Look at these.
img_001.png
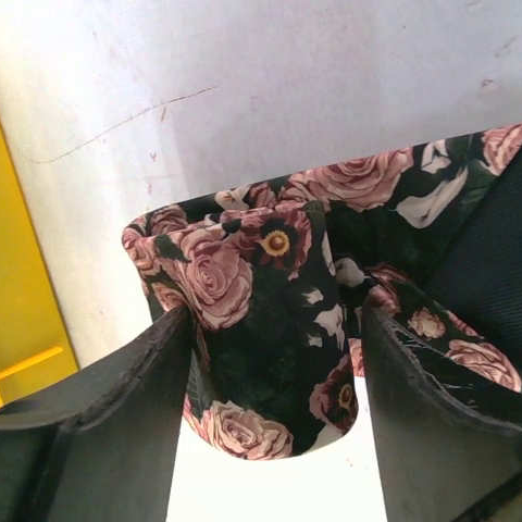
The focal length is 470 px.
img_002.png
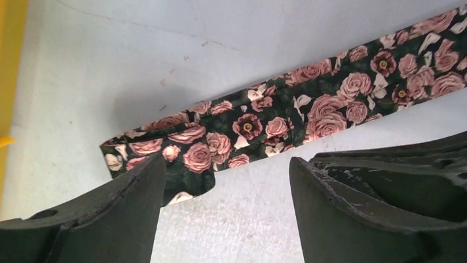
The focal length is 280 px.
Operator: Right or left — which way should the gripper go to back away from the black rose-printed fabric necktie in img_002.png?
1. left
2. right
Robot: 1
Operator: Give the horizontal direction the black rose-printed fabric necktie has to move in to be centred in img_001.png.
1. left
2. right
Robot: 1
